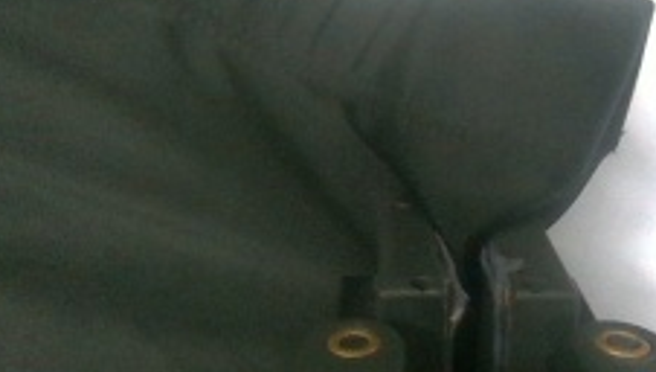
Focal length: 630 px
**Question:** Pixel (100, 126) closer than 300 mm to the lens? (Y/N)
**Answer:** Y

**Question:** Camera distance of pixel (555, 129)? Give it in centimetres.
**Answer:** Approx. 9.7 cm

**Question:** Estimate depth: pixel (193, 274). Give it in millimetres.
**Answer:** Approx. 126 mm

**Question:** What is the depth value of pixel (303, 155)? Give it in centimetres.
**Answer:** Approx. 13.3 cm

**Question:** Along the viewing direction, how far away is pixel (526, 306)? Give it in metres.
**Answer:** Approx. 0.072 m

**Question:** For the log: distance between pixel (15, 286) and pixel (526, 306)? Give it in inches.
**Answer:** Approx. 4.5 in

